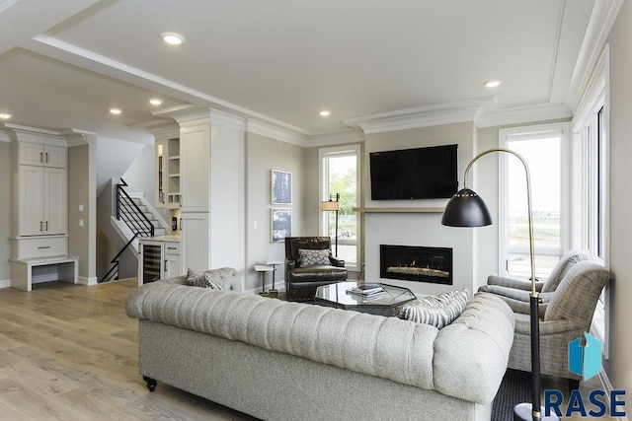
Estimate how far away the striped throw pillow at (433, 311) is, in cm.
198.8
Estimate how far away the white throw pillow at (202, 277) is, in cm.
282.4
